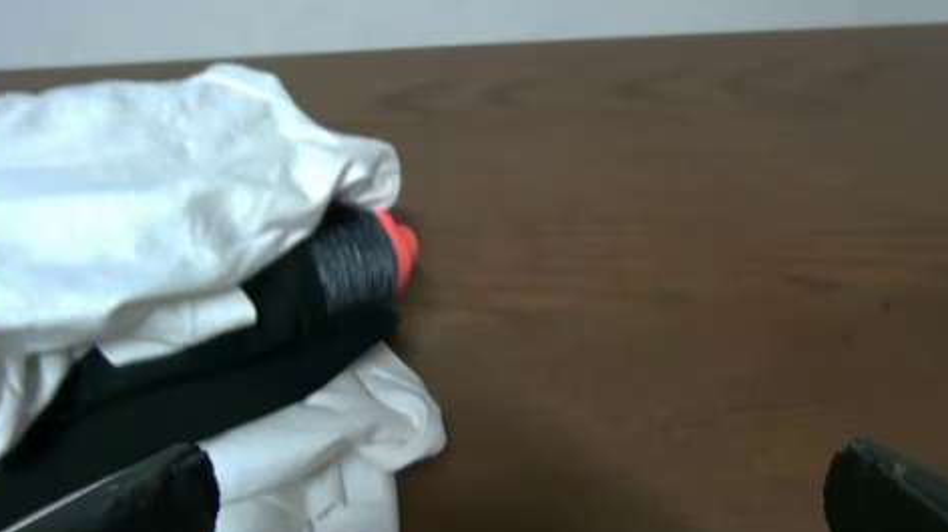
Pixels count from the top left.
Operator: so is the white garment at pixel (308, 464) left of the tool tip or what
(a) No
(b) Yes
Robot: b
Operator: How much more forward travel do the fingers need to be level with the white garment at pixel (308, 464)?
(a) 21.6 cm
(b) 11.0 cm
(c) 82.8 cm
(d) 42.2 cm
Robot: b
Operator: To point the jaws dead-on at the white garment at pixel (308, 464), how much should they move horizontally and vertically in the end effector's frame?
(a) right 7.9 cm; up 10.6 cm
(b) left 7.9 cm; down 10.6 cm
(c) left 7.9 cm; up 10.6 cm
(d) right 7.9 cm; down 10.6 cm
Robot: b
